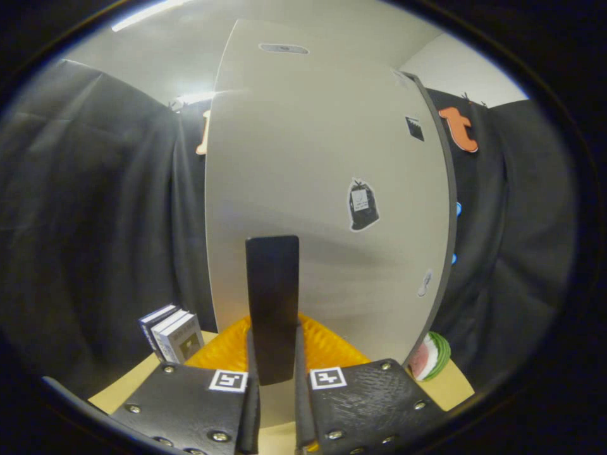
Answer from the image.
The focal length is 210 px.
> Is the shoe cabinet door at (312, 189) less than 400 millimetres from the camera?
yes
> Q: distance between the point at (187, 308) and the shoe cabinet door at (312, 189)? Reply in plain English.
~1001 millimetres
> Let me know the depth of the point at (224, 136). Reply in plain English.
That's 136 millimetres.
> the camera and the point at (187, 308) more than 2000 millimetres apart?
no
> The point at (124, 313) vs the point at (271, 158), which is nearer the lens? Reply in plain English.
The closer one is the point at (271, 158).
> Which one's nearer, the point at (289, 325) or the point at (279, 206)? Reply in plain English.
It's the point at (289, 325).
